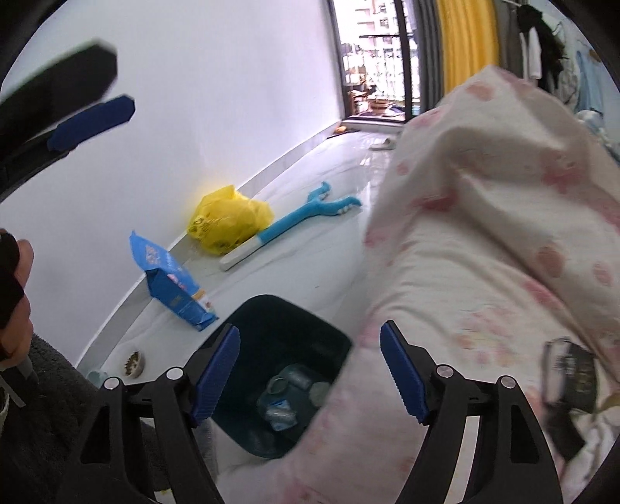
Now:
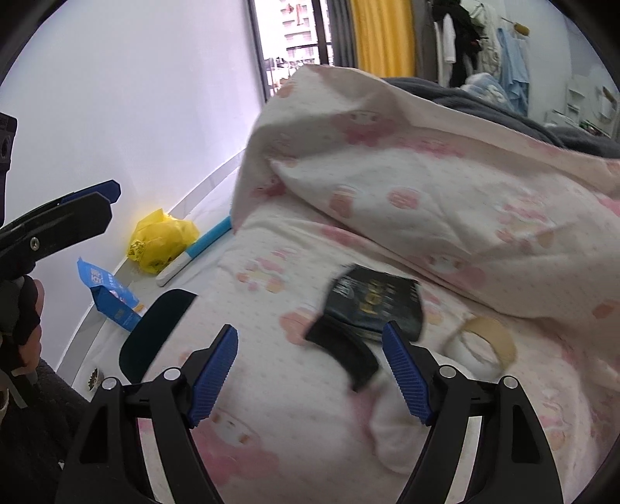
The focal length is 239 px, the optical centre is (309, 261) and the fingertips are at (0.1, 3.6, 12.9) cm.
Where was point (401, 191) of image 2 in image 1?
[601, 265]
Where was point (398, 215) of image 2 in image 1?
[598, 290]
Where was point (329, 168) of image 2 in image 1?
[534, 209]
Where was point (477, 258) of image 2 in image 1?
out of view
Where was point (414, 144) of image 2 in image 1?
[599, 208]
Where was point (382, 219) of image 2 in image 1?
[585, 290]
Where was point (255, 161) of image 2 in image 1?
[436, 165]
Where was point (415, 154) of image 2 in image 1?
[605, 223]
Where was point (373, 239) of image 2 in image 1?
[569, 304]
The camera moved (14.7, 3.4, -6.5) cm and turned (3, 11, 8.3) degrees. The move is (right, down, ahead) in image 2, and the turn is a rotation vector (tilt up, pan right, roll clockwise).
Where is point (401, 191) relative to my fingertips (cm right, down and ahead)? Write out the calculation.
Same point in image 1: (601, 265)
Lens distortion: too large to triangulate
Depth ≈ 18.8 cm
Right of the camera ≈ 7.9 cm
Down from the camera ≈ -6.0 cm
From the fingertips = (right, down, depth) - fingertips = (7.9, -6.0, 18.8) - (0.1, 3.6, 12.9) = (7.8, -9.6, 5.9) cm
Between the fingers? no
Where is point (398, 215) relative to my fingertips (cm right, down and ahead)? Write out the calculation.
Same point in image 1: (598, 290)
Lens distortion: too large to triangulate
Depth ≈ 18.7 cm
Right of the camera ≈ 7.5 cm
Down from the camera ≈ -3.8 cm
From the fingertips = (right, down, depth) - fingertips = (7.5, -3.8, 18.7) - (0.1, 3.6, 12.9) = (7.4, -7.4, 5.8) cm
Between the fingers? no
